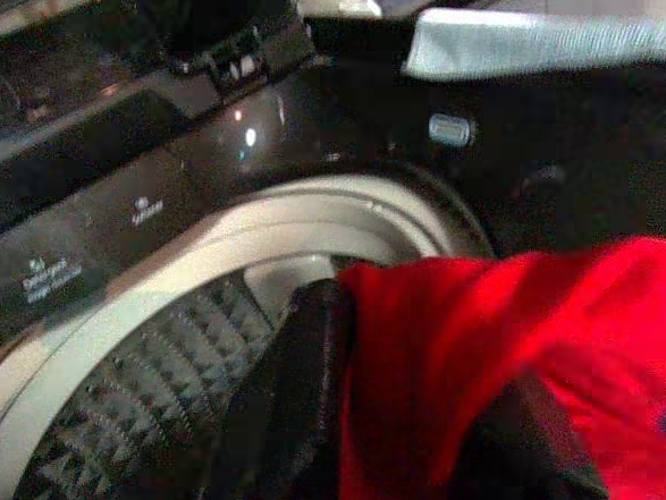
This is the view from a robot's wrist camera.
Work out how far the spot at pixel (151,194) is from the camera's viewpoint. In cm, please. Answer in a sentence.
The spot at pixel (151,194) lies at roughly 37.6 centimeters from the camera.
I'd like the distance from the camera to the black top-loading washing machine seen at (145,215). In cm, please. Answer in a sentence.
The black top-loading washing machine seen at (145,215) has a depth from the camera of 38.1 centimeters.
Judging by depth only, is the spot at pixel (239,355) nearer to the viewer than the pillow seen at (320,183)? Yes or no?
I can't see the pillow here.
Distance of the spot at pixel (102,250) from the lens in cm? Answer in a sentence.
The camera depth at the spot at pixel (102,250) is 37.4 centimeters.
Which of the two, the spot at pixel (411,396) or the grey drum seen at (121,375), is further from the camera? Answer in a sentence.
Between the spot at pixel (411,396) and the grey drum seen at (121,375), the one lying at greater depth is the grey drum seen at (121,375).
